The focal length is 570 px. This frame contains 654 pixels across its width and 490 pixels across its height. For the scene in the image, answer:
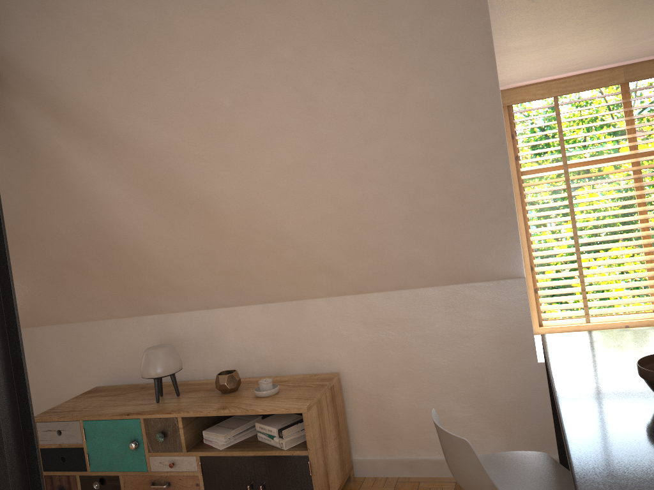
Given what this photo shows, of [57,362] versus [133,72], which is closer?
[133,72]

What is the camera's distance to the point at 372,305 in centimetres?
329

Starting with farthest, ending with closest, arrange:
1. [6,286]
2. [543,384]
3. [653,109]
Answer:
[653,109], [543,384], [6,286]

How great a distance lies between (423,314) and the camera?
3206 mm

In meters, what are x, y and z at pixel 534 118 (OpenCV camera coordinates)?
(1.27, -0.63, 3.48)

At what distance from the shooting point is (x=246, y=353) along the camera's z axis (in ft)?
11.7

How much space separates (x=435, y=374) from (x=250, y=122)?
1.82 metres

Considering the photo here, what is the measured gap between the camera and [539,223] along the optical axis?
350 centimetres

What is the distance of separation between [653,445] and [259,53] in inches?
65.1

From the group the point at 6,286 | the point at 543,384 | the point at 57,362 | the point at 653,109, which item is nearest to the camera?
the point at 6,286

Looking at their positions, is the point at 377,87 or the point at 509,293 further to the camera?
the point at 509,293

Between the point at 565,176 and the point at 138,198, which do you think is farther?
the point at 565,176

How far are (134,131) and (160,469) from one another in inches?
74.2

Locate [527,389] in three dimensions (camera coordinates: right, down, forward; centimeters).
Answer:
(108, 91, 305)

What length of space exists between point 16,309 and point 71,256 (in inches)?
47.7

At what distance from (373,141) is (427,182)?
343 millimetres

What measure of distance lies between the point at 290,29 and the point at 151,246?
1635 mm

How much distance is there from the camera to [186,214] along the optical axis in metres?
2.82

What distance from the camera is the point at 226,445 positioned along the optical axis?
303cm

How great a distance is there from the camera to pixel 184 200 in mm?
2733

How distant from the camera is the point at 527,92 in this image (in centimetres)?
347

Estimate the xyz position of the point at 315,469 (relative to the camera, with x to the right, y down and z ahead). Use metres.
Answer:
(-0.06, 1.24, 2.82)

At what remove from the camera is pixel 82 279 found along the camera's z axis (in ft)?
11.3
